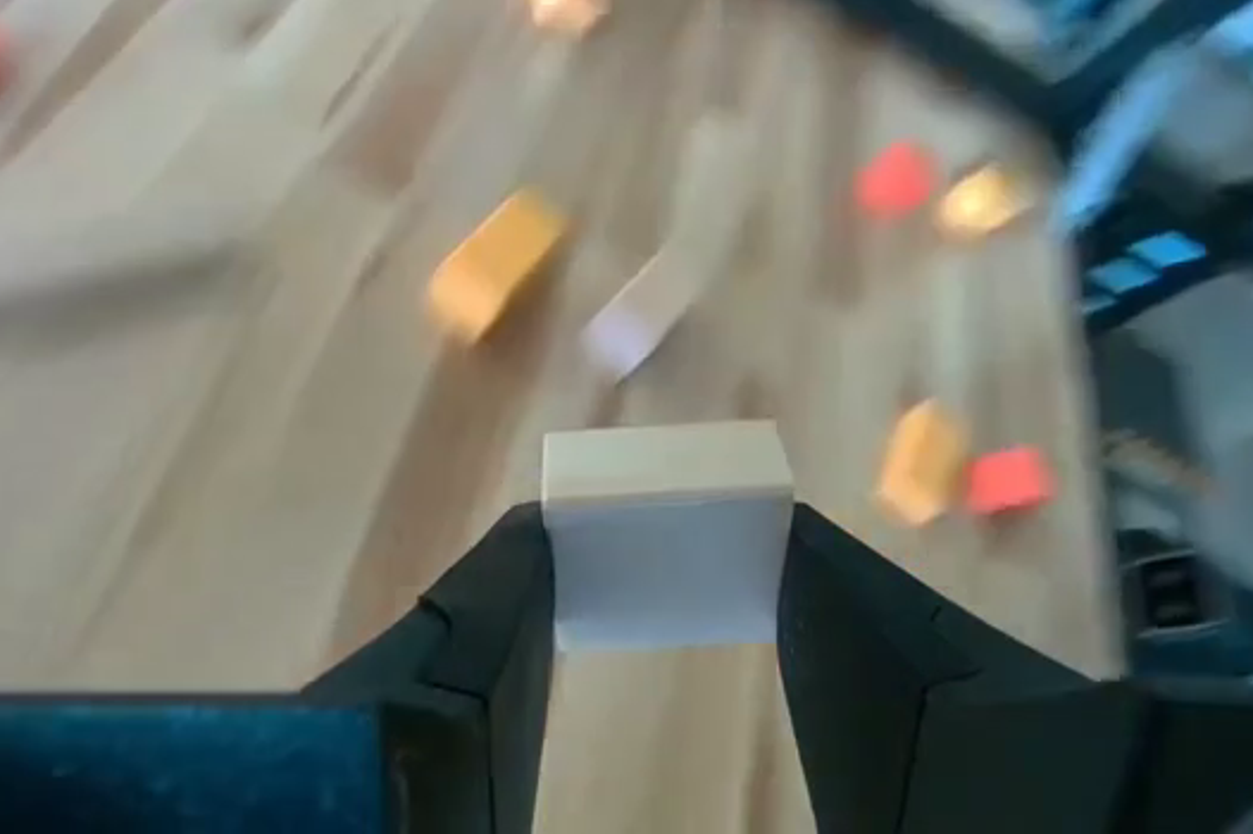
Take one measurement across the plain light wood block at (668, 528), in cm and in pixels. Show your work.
True span ≈ 3.0 cm
Endpoints: (663, 427), (674, 646)
Span in pixels = √((674 − 663)² + (646 − 427)²) = 219 px
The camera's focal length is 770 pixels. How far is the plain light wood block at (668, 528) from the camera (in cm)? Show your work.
Depth = focal length × true span ÷ span in pixels = 770 × 3.0 ÷ 219 = 10.5 cm
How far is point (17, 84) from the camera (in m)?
0.31
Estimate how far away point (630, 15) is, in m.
0.50
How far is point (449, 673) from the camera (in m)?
0.06
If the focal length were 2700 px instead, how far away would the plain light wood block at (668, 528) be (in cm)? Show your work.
Depth = focal length × true span ÷ span in pixels = 2700 × 3.0 ÷ 219 = 37.0 cm
